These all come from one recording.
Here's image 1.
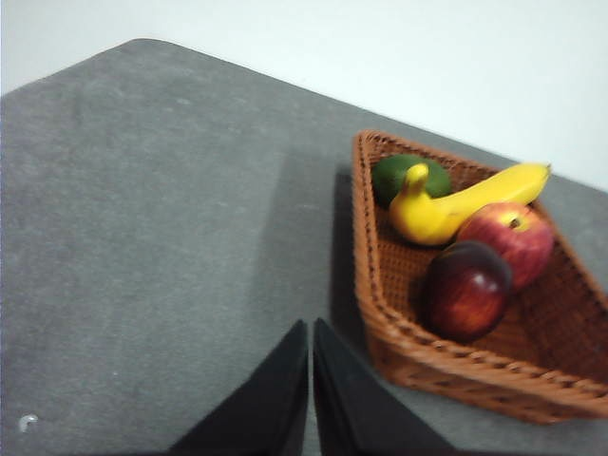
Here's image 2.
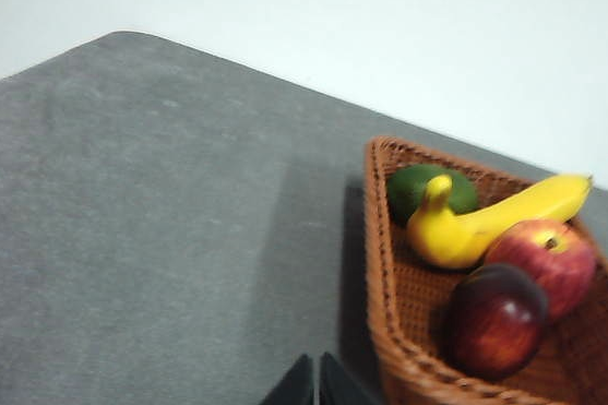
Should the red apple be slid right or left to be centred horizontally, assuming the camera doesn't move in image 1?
Left.
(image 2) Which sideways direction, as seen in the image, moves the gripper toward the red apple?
Right.
